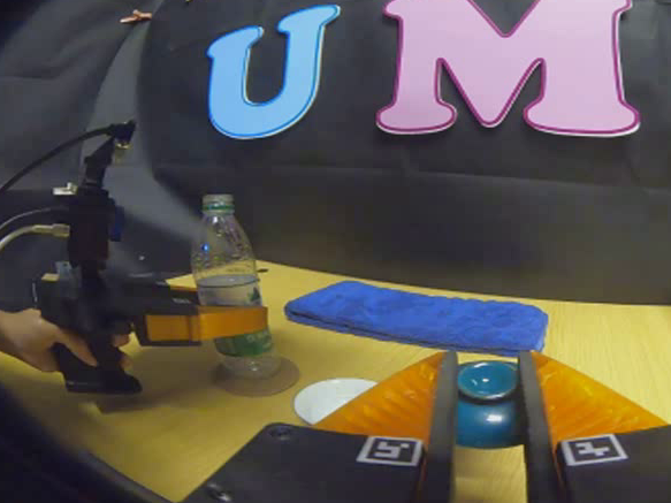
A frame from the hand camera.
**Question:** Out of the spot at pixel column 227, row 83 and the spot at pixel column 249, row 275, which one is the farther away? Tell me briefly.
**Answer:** The spot at pixel column 227, row 83.

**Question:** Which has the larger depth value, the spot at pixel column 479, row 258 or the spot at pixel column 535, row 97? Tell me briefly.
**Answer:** The spot at pixel column 479, row 258 is further away.

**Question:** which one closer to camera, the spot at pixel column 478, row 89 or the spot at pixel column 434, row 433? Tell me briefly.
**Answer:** The spot at pixel column 434, row 433, I think.

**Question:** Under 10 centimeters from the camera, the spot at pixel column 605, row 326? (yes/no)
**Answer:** No

